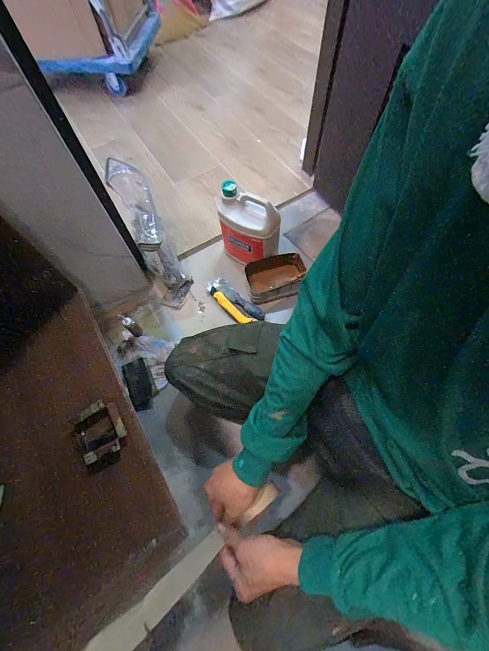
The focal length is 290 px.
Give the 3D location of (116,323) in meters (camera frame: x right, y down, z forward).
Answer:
(-0.388, -0.007, 0.879)

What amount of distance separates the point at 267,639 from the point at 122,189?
3.441 ft

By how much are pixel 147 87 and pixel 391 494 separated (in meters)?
2.220

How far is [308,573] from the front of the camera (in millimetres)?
345

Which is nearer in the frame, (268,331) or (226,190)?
(268,331)

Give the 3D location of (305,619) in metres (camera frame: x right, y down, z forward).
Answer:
(0.088, 0.427, 0.421)

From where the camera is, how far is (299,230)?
1.030 m

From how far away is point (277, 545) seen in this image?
0.393 meters

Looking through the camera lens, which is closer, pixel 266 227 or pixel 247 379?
pixel 247 379

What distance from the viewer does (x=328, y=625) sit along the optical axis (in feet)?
1.343

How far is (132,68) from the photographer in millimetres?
1512

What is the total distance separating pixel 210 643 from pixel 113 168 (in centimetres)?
117.7

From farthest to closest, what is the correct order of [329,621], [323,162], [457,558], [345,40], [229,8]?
[229,8] → [323,162] → [345,40] → [329,621] → [457,558]

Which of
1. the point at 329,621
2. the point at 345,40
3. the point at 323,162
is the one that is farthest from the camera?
the point at 323,162

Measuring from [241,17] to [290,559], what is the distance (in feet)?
8.977

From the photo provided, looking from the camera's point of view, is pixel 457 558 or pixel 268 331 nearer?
pixel 457 558

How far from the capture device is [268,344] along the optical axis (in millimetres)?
512

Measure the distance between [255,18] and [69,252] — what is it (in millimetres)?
2265

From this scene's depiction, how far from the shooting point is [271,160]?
1523mm

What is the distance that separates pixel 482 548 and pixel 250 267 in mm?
782

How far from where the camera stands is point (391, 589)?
291 mm

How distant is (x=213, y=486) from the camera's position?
0.435 metres

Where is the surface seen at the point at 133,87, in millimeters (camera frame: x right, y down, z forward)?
(-626, -1349, 1642)
